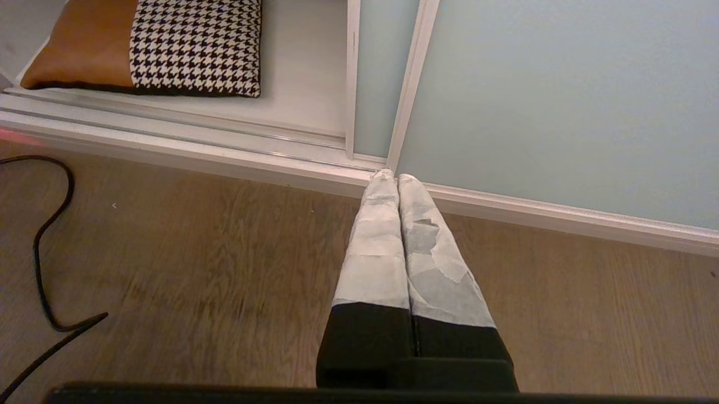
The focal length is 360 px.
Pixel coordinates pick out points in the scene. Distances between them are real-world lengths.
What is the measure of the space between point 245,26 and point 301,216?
40.9 cm

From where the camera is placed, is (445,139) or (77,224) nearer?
(445,139)

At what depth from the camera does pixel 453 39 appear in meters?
0.423

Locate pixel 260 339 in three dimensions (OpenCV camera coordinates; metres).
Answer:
(-0.182, 0.242, 0.647)

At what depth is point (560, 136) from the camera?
0.564 m

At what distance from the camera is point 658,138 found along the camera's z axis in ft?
1.808

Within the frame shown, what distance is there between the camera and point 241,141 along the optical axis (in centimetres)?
72.8

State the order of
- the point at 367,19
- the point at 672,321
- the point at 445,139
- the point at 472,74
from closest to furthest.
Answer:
the point at 367,19, the point at 472,74, the point at 445,139, the point at 672,321

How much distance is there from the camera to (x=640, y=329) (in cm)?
70.1

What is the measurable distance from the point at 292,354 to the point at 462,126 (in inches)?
19.10

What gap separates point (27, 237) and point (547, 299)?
1.026 metres

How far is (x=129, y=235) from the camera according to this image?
713 mm

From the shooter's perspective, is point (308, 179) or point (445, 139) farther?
point (308, 179)

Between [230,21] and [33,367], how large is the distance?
2.348ft

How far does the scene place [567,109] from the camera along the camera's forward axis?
20.04 inches

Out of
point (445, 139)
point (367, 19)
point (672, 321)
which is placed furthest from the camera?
point (672, 321)

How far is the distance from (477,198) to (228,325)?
0.539 meters

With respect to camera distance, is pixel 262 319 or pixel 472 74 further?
pixel 262 319

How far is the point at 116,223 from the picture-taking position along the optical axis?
2.367 feet

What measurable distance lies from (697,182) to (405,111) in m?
0.555

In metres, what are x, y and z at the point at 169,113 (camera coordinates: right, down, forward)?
(-0.403, -0.192, 0.754)

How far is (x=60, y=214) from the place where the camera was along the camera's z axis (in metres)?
0.720

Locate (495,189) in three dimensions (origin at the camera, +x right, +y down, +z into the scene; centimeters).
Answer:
(27.1, -2.9, 73.5)
